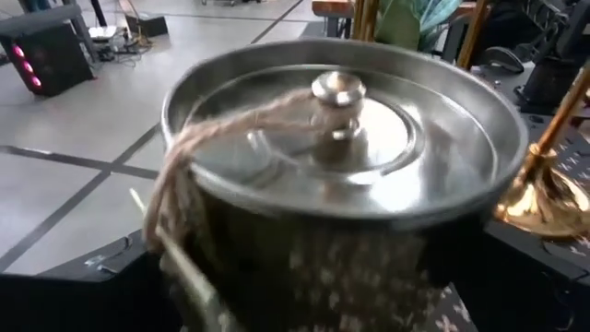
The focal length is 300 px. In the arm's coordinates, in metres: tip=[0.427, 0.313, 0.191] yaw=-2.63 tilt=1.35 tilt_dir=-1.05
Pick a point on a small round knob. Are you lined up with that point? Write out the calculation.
Small round knob: pixel (338, 88)
Where the gripper would land, going straight down: (324, 220)
Gap right in the picture ≈ 0.006 m
Gap up in the picture ≈ 0.017 m
Picture right, in the arm's axes = (cos(yaw), sin(yaw)) = (cos(-2.63), sin(-2.63)) = (-0.872, -0.490)
Picture up, in the arm's axes = (-sin(yaw), cos(yaw)) = (0.490, -0.872)
Move = gap right * picture right + gap up * picture up = 0.006 * (-0.872, -0.490) + 0.017 * (0.490, -0.872) = (0.003, -0.018) m
New position = tip + move = (0.427, 0.313) + (0.003, -0.018) = (0.430, 0.295) m
Length of the move = sqrt(0.003^2 + (-0.018)^2) = 0.018 m
Lined up (within 0.02 m)? 0.018 < 0.02, so yes
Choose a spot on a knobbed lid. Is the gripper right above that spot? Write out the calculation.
Knobbed lid: pixel (425, 155)
Where the gripper would land, going straight down: (324, 220)
Gap right in the picture ≈ 0.035 m
Gap up in the picture ≈ 0.008 m
Picture right, in the arm's axes = (cos(yaw), sin(yaw)) = (cos(-2.63), sin(-2.63)) = (-0.872, -0.490)
Picture up, in the arm's axes = (-sin(yaw), cos(yaw)) = (0.490, -0.872)
Move = gap right * picture right + gap up * picture up = 0.035 * (-0.872, -0.490) + 0.008 * (0.490, -0.872) = (-0.027, -0.024) m
New position = tip + move = (0.427, 0.313) + (-0.027, -0.024) = (0.400, 0.289) m
Length of the move = sqrt((-0.027)^2 + (-0.024)^2) = 0.036 m
Lined up (within 0.02 m)? 0.036 >= 0.02, so no
